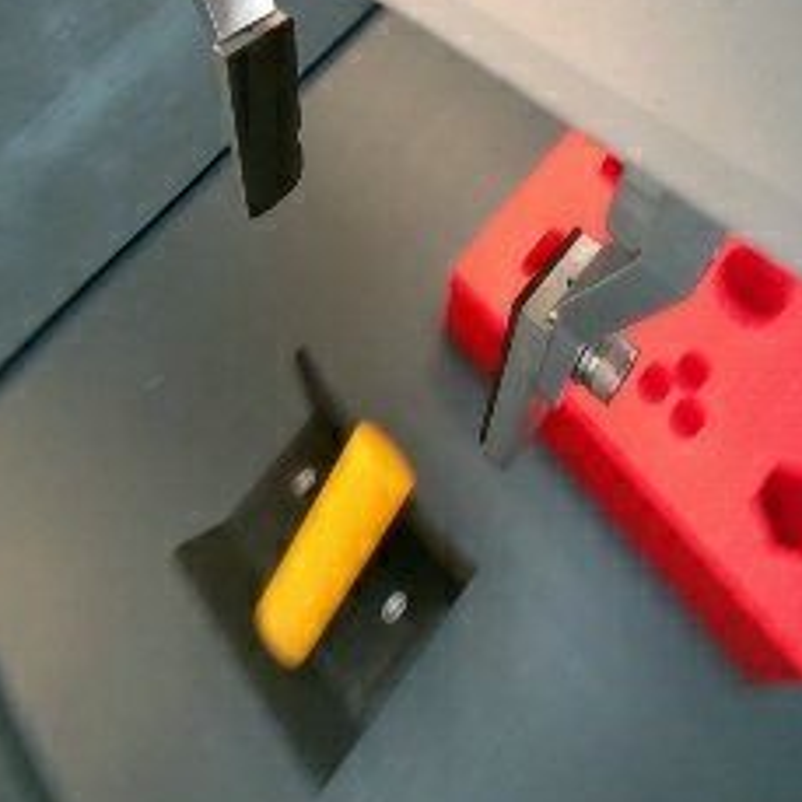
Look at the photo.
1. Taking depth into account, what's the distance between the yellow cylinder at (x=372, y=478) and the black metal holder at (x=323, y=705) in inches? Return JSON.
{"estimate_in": 4.0}
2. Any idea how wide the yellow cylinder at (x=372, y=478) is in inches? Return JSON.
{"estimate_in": 1.4}
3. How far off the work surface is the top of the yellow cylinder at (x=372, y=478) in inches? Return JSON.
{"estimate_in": 3.2}
